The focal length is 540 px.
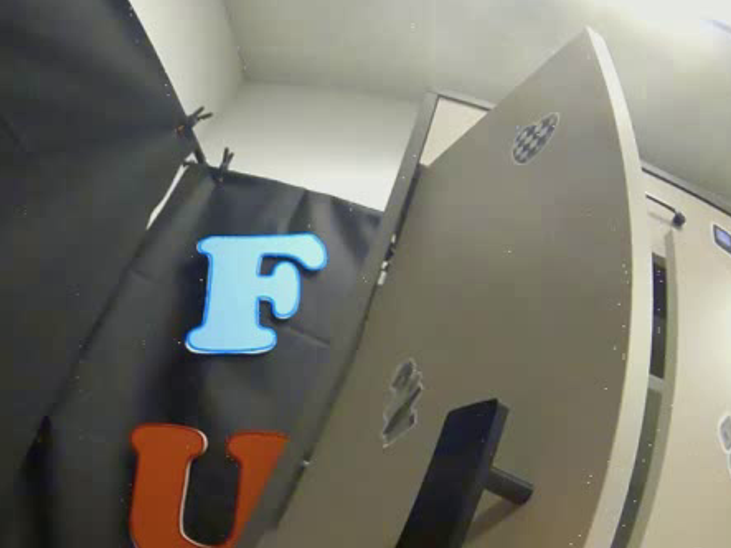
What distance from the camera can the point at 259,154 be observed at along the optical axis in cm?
210.3

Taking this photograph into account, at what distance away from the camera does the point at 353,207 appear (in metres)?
1.171

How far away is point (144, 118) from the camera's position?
101.5 centimetres

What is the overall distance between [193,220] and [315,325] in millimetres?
401

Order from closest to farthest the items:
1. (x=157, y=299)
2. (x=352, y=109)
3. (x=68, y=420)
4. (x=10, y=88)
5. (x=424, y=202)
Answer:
(x=424, y=202), (x=10, y=88), (x=68, y=420), (x=157, y=299), (x=352, y=109)

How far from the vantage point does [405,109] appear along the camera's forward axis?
2.291m

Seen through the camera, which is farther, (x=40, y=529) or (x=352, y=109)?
(x=352, y=109)

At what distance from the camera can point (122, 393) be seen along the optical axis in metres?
0.828

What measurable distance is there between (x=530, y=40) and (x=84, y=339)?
194.1cm

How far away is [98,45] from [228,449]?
0.849 metres

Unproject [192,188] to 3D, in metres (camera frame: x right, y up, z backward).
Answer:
(-0.399, 0.238, -1.197)

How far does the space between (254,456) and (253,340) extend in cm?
24.3

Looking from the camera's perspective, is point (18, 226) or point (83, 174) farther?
point (83, 174)

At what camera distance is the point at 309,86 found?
7.898ft

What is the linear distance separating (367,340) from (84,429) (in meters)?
0.673

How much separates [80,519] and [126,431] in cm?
19.5

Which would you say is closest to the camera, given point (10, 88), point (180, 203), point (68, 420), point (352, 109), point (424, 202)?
point (424, 202)

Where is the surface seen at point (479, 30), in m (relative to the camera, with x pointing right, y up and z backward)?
(0.524, 1.081, -1.863)

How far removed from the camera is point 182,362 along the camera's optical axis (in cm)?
89.4

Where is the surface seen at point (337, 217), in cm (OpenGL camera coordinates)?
(-5.7, 14.1, -115.3)

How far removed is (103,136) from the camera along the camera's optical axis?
89.8 centimetres

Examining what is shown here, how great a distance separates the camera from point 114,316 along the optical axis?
91.8 cm

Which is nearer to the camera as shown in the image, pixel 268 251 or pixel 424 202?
pixel 424 202
